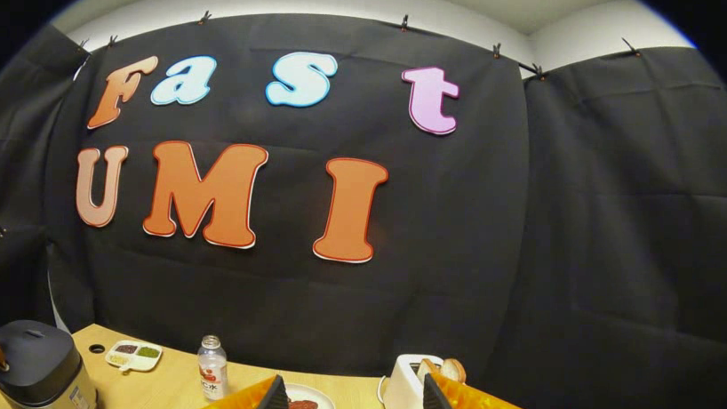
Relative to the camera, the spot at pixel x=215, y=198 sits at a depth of 68.8 centimetres.
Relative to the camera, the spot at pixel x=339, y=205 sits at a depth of 74.1 centimetres.
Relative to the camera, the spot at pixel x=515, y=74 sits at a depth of 92.4 centimetres.
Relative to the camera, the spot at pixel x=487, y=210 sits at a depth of 81.4 centimetres.
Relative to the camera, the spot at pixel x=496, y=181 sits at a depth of 83.2 centimetres.
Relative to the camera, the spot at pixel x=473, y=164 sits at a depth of 82.0 centimetres.
